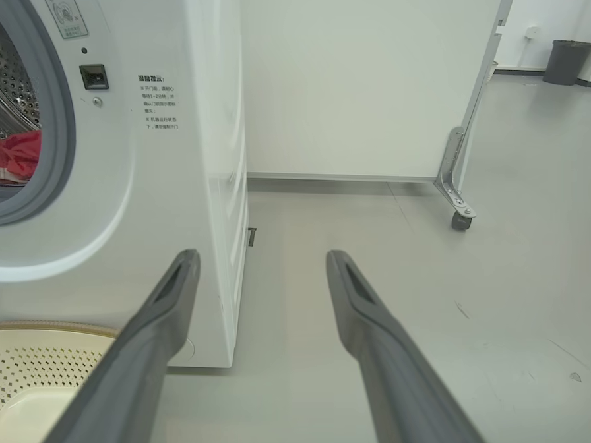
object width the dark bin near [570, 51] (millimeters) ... 218
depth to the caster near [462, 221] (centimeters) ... 84.3
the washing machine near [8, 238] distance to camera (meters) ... 0.393
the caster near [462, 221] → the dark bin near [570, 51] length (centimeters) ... 228.5
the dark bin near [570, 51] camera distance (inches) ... 78.5
